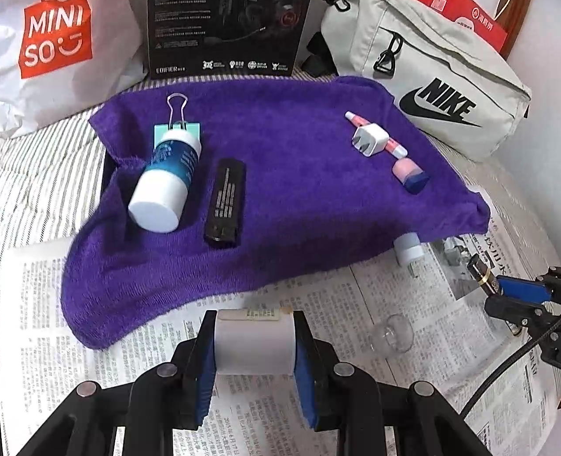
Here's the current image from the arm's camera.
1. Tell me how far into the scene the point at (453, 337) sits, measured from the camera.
177 mm
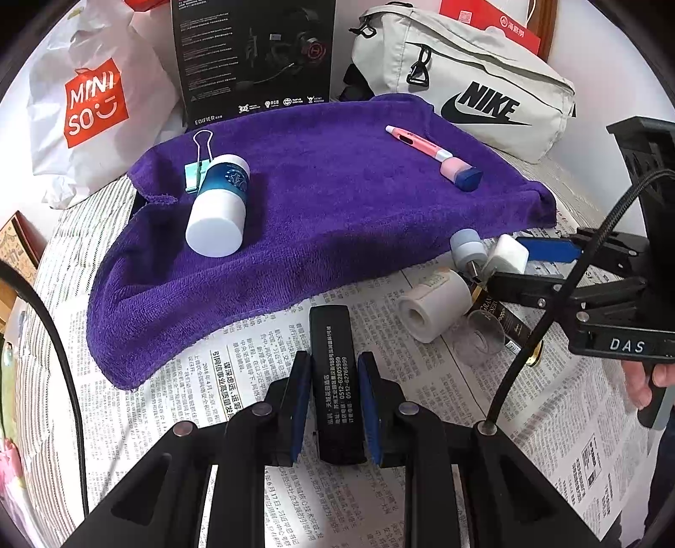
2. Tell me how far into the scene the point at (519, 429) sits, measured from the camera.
98 mm
